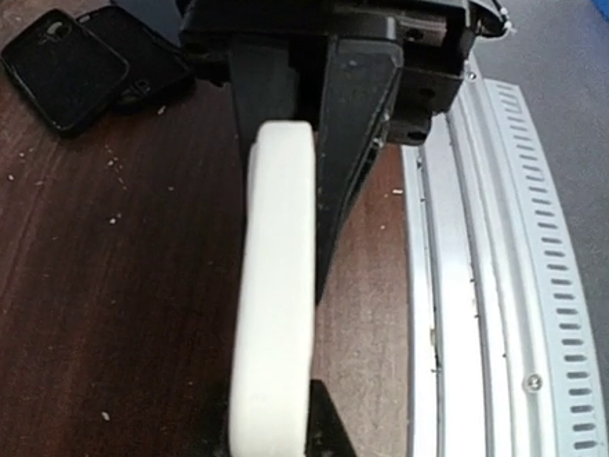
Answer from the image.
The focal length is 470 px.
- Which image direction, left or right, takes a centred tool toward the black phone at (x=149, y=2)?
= left
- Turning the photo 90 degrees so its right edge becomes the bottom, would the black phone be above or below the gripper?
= above
